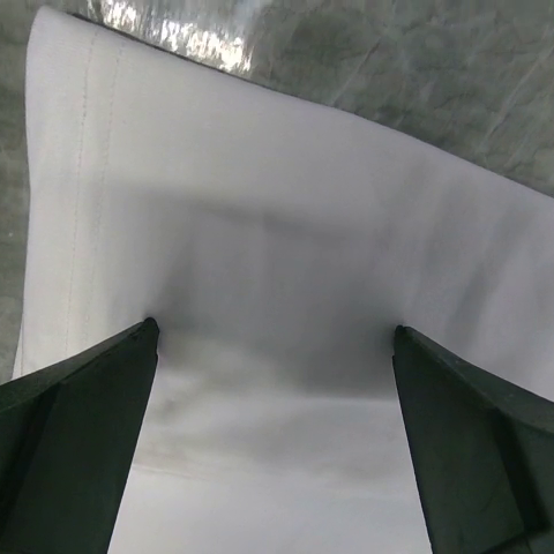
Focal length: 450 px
Q: how far are the fingertips from the cloth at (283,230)?
=> 1.4 in
